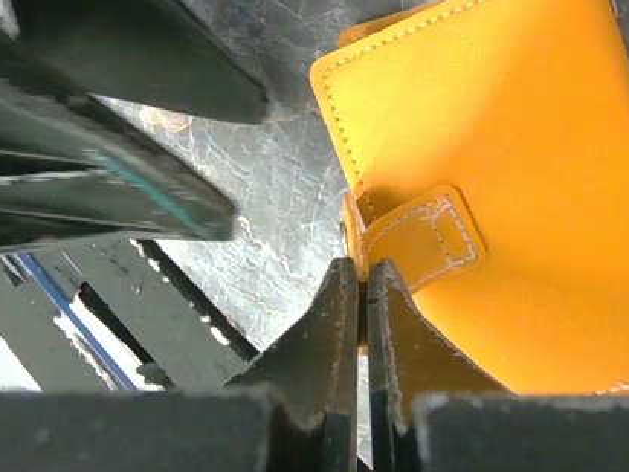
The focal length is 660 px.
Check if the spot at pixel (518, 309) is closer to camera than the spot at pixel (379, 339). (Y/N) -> N
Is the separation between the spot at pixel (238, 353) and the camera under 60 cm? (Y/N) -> Y
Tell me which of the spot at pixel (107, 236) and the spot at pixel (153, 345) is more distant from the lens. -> the spot at pixel (153, 345)
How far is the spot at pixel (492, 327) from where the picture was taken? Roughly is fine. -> about 16 cm
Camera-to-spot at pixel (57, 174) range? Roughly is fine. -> about 16 cm
